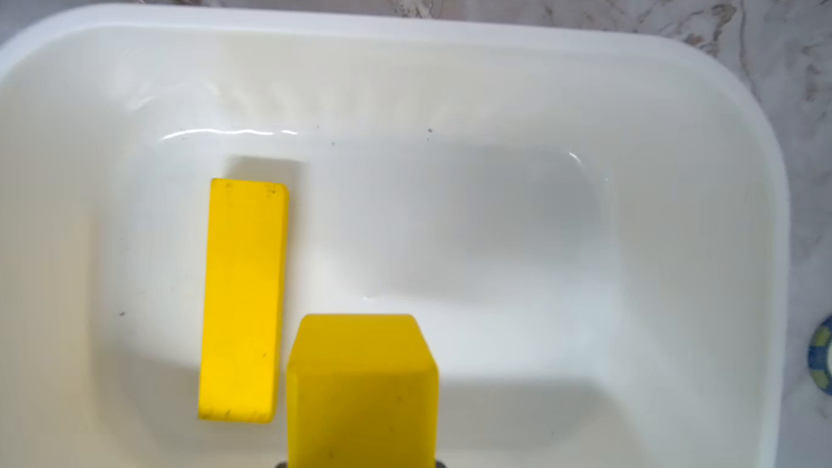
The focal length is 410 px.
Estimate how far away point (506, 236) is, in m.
0.180
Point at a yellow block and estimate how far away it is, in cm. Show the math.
Position in the image: (363, 369)
Edge pixels: (288, 466), (434, 466)
Size in the image = 434 - 288 = 146 px
True size: about 2.8 cm
Depth = focal length * true size / size in the image = 410 * 2.8 / 146 = 7.9 cm
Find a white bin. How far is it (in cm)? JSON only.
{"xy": [535, 183], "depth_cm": 17.9}
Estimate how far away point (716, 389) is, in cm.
13.6
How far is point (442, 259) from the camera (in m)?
0.179
